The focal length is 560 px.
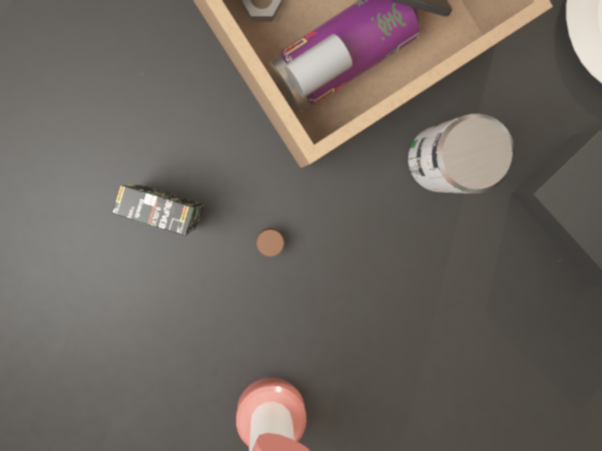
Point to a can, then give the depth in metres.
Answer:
(462, 155), 0.521 metres

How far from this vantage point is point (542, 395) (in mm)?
661

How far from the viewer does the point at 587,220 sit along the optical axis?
59.3 cm

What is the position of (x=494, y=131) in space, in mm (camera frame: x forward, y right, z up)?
(522, 179, 87)

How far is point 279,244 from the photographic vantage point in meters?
0.60

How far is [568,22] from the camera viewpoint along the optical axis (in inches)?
24.25

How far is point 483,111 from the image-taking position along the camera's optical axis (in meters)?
0.63

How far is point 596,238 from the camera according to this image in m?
0.59

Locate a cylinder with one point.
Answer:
[318,65]

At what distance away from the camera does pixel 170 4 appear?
0.60 metres

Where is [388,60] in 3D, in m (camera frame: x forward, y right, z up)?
(0.617, 0.096, 0.182)

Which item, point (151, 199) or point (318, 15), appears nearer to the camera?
point (151, 199)

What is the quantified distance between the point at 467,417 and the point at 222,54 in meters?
0.50

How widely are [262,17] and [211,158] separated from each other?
15.9cm

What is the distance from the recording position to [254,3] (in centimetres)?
60.2

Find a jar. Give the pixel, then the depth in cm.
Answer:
(363,39), 54.9 cm

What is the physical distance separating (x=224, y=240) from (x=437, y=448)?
1.142 feet

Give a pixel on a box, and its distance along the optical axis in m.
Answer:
[158, 208], 0.524 m

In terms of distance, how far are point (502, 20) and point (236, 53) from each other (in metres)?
0.27
